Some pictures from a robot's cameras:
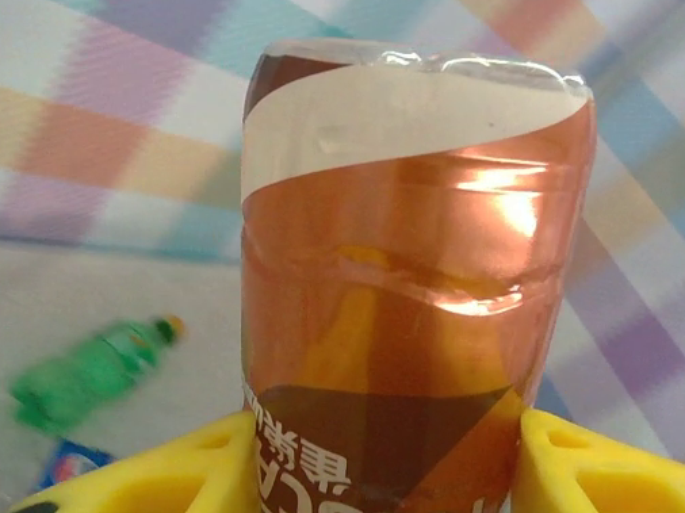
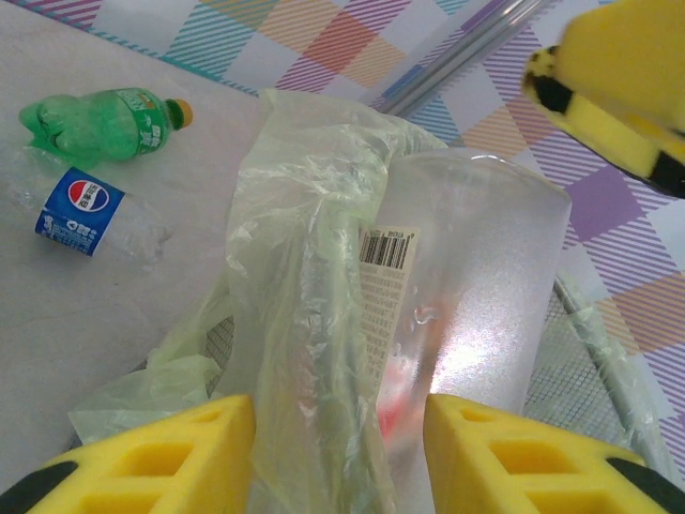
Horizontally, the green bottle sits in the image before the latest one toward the left.
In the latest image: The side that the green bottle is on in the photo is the left.
